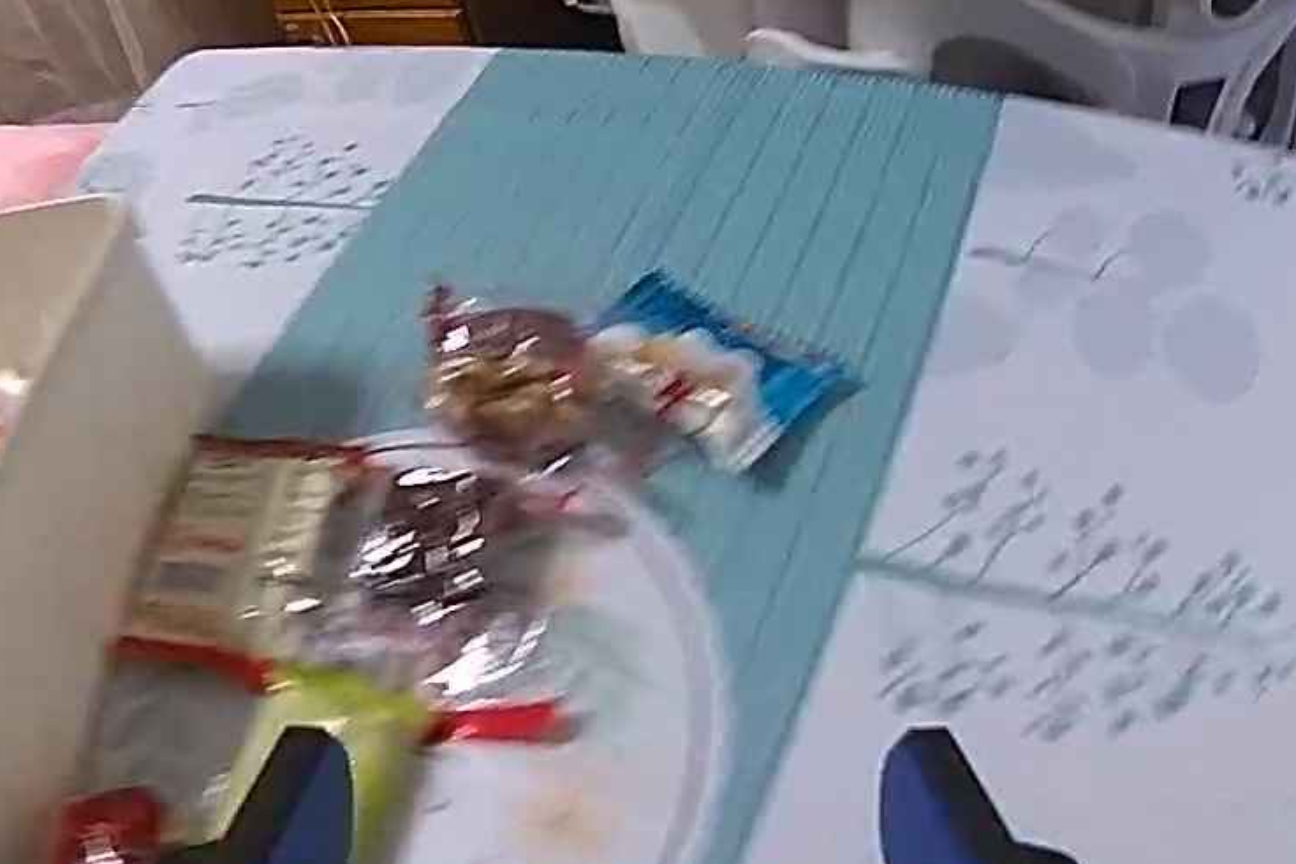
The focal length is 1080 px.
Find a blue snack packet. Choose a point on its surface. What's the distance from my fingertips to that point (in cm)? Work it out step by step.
Where the fingertips would meet: pixel (625, 764), depth ≈ 12.9 cm
Blue snack packet: pixel (684, 361), depth ≈ 32.4 cm
Forward = object depth − fingertip depth = 32.4 − 12.9 = 19.5 cm
Right of the fingertips ≈ 1.9 cm
Down from the fingertips ≈ -6.8 cm
Distance = √(forward² + right² + down²) = √(19.5² + 1.9² + (-6.8)²) = 20.7 cm
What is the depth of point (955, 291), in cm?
34.6
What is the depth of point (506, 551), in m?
0.309
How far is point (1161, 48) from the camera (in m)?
0.461
